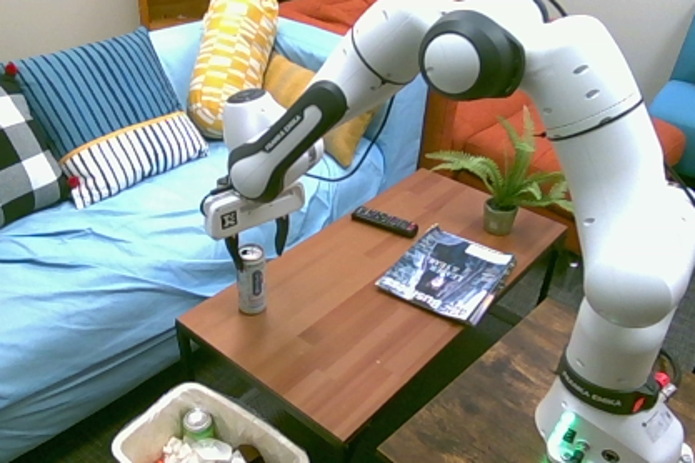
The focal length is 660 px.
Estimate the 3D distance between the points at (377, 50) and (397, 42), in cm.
3.0
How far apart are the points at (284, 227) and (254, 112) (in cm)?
27.5
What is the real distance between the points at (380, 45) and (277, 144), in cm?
20.8
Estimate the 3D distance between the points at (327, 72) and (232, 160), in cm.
21.2
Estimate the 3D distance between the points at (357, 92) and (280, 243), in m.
0.462
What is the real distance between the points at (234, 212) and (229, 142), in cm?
13.6
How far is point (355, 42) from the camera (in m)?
0.881
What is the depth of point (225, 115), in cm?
109.3
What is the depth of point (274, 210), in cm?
123.2
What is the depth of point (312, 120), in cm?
92.3
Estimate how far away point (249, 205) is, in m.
1.198
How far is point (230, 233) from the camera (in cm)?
120.5
